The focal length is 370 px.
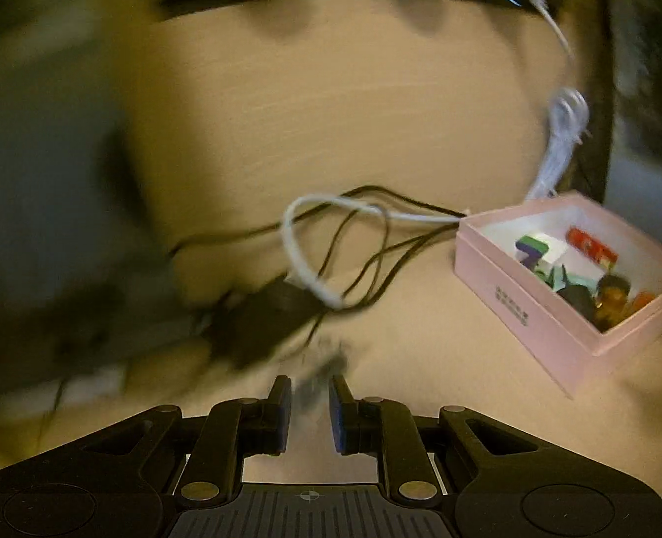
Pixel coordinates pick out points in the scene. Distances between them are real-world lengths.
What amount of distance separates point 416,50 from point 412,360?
0.302m

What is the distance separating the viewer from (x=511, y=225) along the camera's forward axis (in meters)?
0.379

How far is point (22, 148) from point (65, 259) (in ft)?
0.229

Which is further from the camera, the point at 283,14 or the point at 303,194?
the point at 303,194

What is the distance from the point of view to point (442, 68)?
0.343 m

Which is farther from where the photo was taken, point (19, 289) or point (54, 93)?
point (19, 289)

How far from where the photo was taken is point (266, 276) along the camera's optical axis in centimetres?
38.1

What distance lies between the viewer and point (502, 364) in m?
0.280

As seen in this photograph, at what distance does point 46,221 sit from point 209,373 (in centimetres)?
19.7

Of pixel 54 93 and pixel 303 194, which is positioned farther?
pixel 303 194

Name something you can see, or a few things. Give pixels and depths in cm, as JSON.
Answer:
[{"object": "black adapter", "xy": [258, 324], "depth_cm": 31.2}, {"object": "pink box", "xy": [528, 309], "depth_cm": 28.5}]

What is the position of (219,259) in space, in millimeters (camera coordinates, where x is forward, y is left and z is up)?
(356, 111, 10)

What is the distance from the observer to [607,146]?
0.381 metres

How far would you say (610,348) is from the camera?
0.208m

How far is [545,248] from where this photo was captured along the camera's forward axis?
1.060ft

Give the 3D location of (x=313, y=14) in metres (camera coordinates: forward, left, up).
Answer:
(0.277, 0.012, 0.230)

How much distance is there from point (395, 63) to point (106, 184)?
29.1 cm

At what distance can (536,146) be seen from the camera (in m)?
0.438
